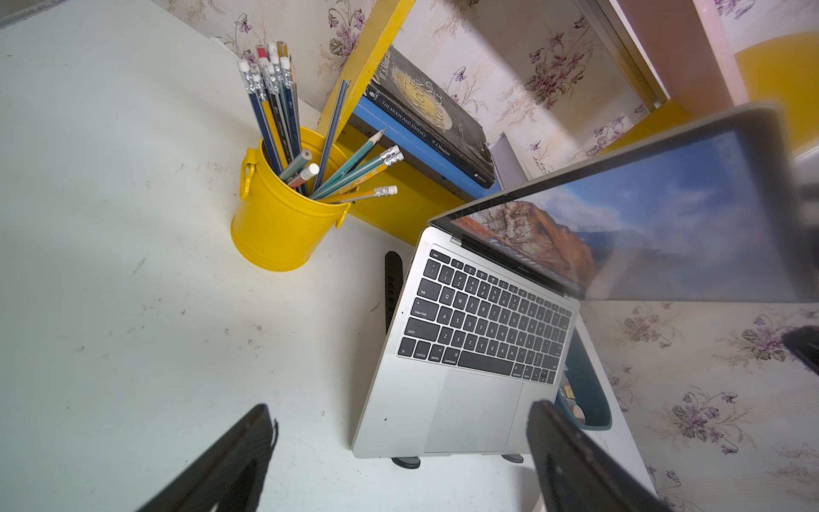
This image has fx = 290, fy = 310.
(1) In the gripper's camera frame: up or down to point at the laptop lid at pixel (672, 219)?
Solution: up
(2) TCP to the dark book at pixel (402, 91), side/vertical/depth components?
Solution: left: 0.00 meters, then up: 0.09 meters, then forward: 0.35 meters
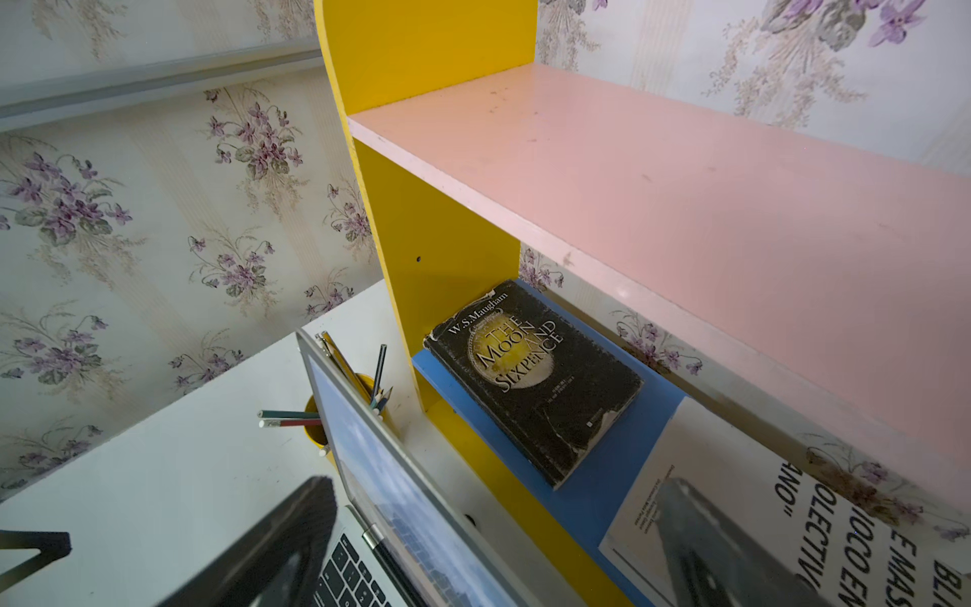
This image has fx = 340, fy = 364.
(3) In the gripper's camera frame: up or down to point at the laptop lid at pixel (453, 567)?
Solution: down
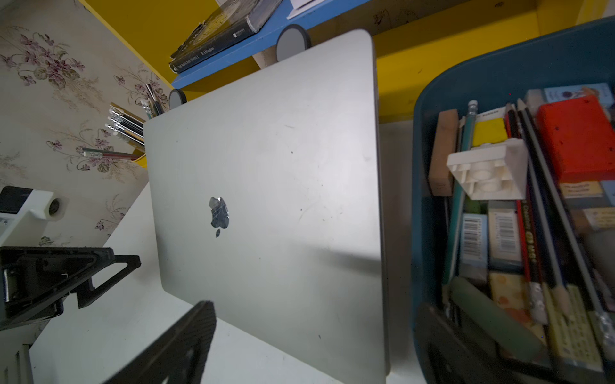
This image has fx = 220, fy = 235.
(4) In the gripper's camera frame: up or down to point at the laptop at pixel (263, 154)?
Solution: up
